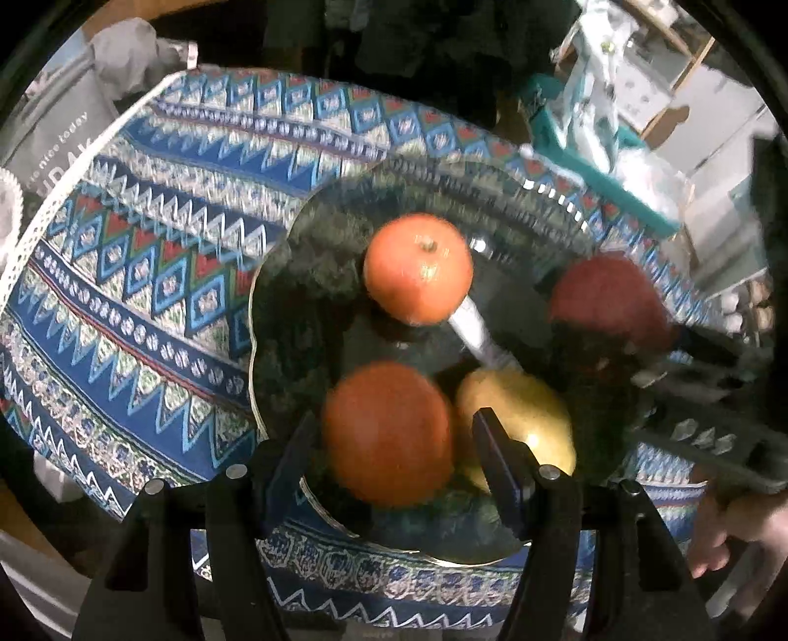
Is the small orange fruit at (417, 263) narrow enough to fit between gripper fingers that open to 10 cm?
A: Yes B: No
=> A: Yes
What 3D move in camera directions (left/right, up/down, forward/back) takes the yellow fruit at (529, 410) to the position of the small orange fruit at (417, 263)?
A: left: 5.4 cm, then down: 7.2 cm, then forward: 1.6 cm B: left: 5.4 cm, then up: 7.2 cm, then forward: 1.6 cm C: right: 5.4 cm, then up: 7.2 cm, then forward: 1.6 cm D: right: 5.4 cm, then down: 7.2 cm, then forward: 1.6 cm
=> B: left: 5.4 cm, then up: 7.2 cm, then forward: 1.6 cm
